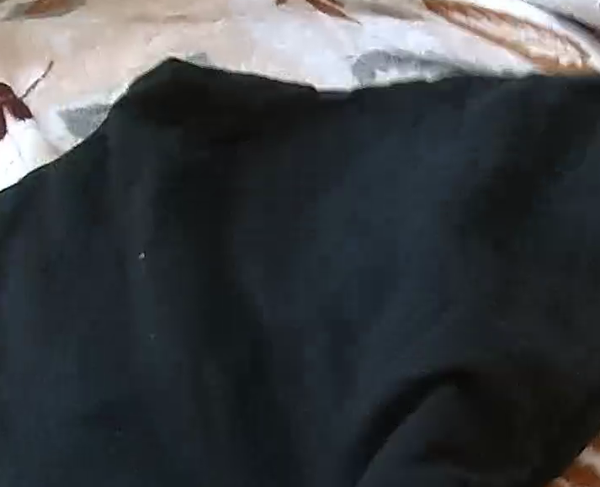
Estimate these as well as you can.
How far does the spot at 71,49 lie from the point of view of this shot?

27.9 cm

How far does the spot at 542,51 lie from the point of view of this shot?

35.8 cm

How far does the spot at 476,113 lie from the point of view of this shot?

21.0 cm

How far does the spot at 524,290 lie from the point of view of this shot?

16.8 cm

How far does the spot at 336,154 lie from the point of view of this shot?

19.7 cm

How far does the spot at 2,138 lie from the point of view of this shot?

22.3 cm

